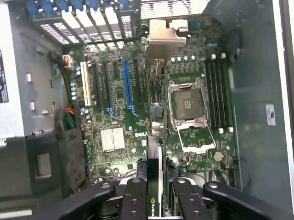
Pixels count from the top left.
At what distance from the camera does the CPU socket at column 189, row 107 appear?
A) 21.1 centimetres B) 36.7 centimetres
B
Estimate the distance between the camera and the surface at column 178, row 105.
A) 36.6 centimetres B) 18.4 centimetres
A
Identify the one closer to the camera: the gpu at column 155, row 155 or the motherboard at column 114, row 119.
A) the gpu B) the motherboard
A
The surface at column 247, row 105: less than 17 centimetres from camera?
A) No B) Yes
A
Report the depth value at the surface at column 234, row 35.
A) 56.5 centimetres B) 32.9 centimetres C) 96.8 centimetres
B
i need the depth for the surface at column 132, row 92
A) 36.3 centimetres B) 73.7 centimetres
A
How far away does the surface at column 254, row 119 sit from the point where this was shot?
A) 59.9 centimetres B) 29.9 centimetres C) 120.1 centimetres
B
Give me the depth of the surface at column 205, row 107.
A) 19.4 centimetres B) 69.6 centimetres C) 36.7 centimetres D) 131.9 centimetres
C
